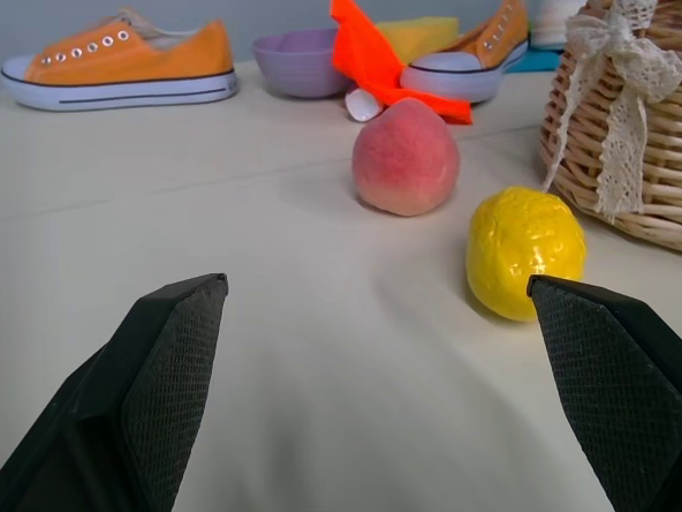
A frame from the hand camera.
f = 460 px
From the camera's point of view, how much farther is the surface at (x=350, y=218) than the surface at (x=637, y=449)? About 224 mm.
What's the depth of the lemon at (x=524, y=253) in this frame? About 187 mm.
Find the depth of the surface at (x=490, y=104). About 460 mm.
